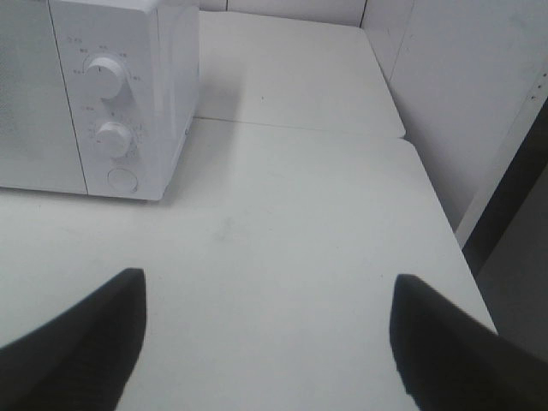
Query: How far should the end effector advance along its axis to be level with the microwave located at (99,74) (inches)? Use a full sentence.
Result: For the fingertips to be even with the microwave, the arm must advance 13.4 inches.
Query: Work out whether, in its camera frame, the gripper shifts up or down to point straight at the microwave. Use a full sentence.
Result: To face the microwave head-on, the arm should shift in its camera frame up.
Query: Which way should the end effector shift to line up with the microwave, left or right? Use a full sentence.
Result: In the photo, the microwave is found to the left of the gripper.
